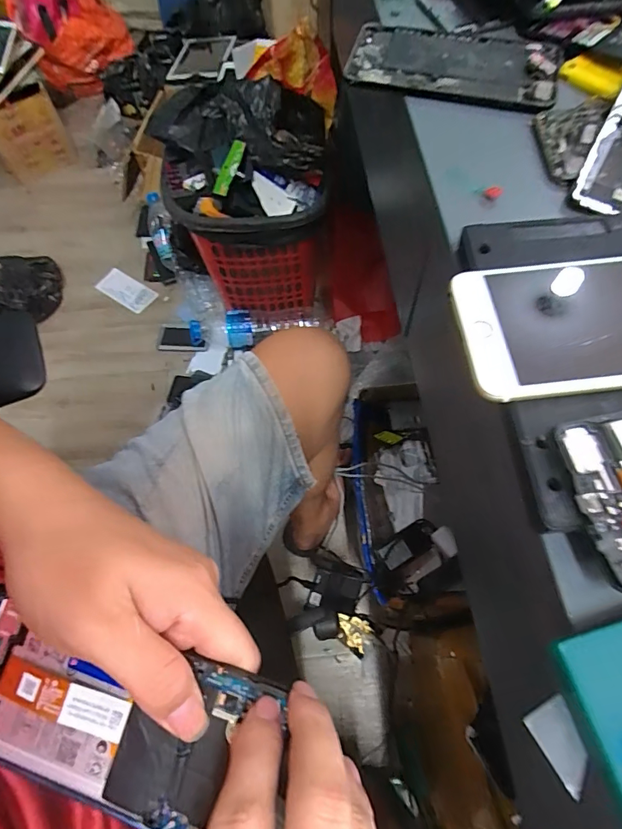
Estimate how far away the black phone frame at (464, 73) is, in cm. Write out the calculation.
Endpoints: (351, 50), (557, 82)
Actual span: about 15.7 cm
Apparent span = sqrt((557 - 351)^2 + (82 - 50)^2) = 208 px
Focal length: about 430 px
Distance = focal length * actual span / apparent span = 430 * 15.7 / 208 = 32.5 cm
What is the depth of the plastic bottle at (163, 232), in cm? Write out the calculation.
Endpoints: (156, 192), (165, 267)
Actual span: about 18.7 cm
Apparent span = sqrt((165 - 156)^2 + (267 - 192)^2) = 76 px
Distance = focal length * actual span / apparent span = 430 * 18.7 / 76 = 105.8 cm
